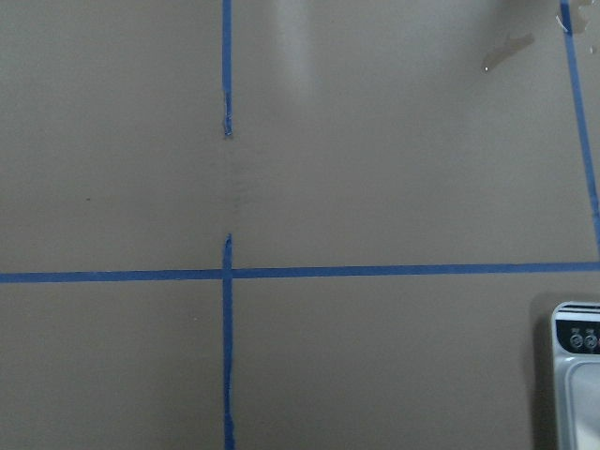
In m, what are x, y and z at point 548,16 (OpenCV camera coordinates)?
(0.287, -0.244, 0.500)

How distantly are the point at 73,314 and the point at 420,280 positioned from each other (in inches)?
13.84

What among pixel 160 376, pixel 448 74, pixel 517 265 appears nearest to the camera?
pixel 160 376

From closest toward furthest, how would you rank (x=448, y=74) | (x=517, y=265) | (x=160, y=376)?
(x=160, y=376) < (x=517, y=265) < (x=448, y=74)

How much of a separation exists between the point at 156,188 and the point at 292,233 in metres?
0.150

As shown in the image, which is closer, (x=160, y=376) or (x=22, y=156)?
(x=160, y=376)

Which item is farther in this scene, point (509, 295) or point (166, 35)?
point (166, 35)

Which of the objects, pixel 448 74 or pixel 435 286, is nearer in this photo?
pixel 435 286

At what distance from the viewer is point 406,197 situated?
463 millimetres

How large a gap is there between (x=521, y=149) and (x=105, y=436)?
518 mm

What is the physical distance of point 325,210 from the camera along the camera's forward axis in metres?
0.459

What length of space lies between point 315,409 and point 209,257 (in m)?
0.184

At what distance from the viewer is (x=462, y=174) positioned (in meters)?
0.469

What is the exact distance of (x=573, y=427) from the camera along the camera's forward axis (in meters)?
0.413

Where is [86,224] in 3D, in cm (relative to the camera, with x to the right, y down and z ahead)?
(-22.0, -0.3, 44.8)

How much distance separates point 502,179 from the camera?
469mm

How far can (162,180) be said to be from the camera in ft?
1.502

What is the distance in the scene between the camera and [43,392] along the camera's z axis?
1.384ft

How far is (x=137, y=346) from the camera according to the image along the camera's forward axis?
0.431m

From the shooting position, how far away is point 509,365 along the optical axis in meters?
0.438

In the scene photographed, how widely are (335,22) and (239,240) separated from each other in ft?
0.880

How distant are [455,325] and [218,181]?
11.23 inches

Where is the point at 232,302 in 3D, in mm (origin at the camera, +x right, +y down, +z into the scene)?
(-69, 76, 441)
